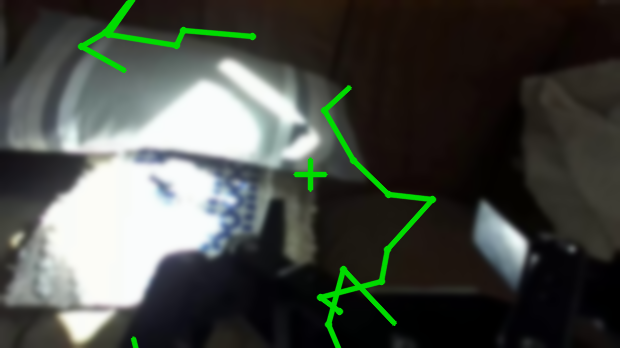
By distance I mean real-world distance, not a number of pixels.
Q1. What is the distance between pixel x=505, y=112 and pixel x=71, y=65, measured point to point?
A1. roughly 37.1 in

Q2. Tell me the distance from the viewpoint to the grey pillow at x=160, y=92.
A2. roughly 22.4 in

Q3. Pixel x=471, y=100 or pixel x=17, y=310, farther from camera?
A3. pixel x=471, y=100

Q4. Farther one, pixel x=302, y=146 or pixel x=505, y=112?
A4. pixel x=505, y=112

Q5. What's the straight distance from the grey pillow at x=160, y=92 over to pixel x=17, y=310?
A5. roughly 18.9 in

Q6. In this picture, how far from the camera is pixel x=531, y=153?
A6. roughly 32.7 in

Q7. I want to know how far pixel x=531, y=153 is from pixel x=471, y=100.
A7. roughly 7.3 in

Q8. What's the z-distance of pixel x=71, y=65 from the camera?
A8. roughly 23.0 in

